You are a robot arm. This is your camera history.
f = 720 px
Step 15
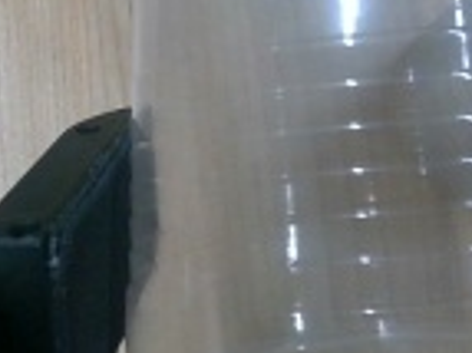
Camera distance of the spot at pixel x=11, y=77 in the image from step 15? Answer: Maybe 21.0cm.
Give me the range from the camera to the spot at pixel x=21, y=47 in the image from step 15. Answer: The camera is 21.1cm from the spot at pixel x=21, y=47 in the image from step 15.
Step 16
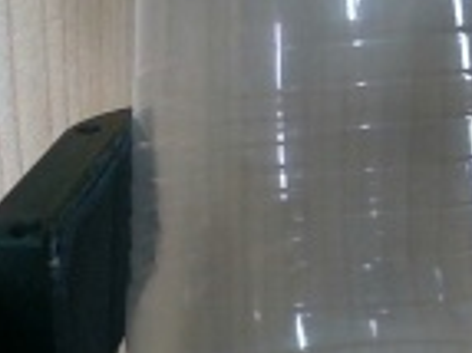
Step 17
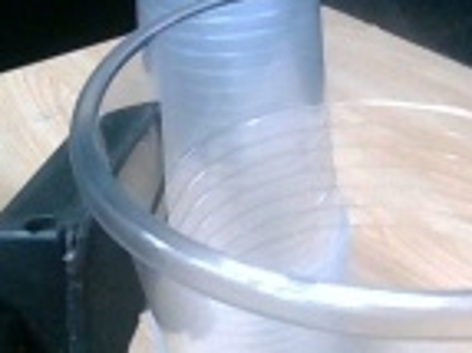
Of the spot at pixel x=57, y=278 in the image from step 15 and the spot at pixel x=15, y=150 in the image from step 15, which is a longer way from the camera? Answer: It's the spot at pixel x=15, y=150 in the image from step 15.
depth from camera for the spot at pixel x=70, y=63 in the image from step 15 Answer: Approximately 21.3cm.
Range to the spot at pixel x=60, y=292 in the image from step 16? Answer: 6.4cm from the camera.
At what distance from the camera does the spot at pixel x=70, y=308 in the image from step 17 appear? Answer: 7.2cm.
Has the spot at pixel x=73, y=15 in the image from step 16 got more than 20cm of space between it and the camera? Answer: no
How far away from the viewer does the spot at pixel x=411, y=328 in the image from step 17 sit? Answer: 5.4cm, roughly.
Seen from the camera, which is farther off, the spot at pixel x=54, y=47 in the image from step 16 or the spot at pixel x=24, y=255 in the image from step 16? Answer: Looks like the spot at pixel x=54, y=47 in the image from step 16.
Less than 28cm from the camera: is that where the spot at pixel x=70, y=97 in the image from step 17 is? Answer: no
